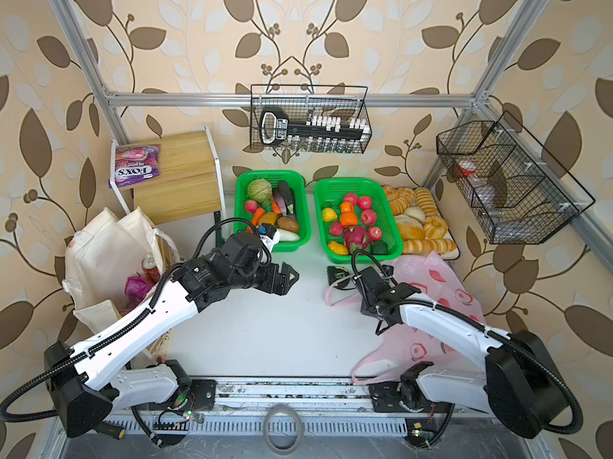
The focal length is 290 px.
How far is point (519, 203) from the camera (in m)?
0.745
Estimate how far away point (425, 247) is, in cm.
101.7
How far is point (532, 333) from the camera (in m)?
0.444
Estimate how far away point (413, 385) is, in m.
0.650
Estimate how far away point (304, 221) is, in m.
1.019
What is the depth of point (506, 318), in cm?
83.5
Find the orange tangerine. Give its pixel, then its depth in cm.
(348, 218), 106.2 cm
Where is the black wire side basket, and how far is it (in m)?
(519, 194), 0.738 m
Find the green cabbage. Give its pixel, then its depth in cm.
(260, 189), 111.7 cm
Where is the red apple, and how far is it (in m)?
(369, 217), 1.068 m
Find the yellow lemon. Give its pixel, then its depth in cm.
(328, 215), 109.1 cm
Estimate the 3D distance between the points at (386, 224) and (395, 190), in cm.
22.4
